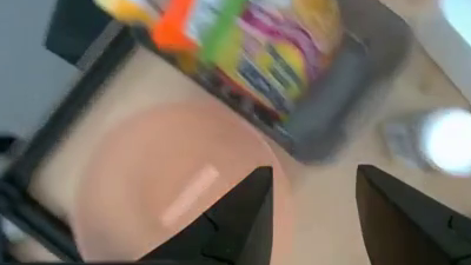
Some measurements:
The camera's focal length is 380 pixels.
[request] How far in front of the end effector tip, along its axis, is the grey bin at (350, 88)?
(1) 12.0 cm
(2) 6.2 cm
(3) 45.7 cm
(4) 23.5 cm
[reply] (4) 23.5 cm
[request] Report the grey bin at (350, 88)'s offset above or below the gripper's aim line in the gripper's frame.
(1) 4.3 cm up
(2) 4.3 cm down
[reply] (2) 4.3 cm down
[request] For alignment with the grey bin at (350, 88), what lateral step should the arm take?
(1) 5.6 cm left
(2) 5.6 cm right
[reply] (2) 5.6 cm right
